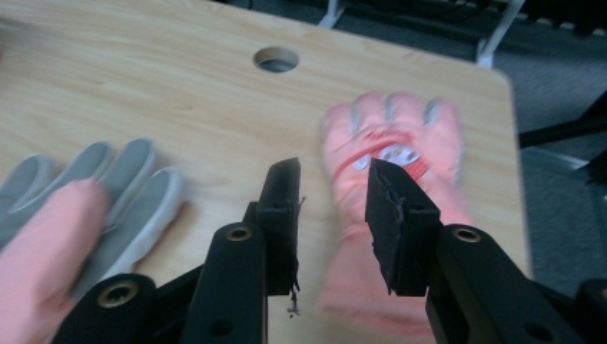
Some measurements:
the grey-palmed glove at [92, 194] z-depth: 17 centimetres.
the surface at [287, 115] z-depth: 29 centimetres.
the surface at [112, 204] z-depth: 19 centimetres.
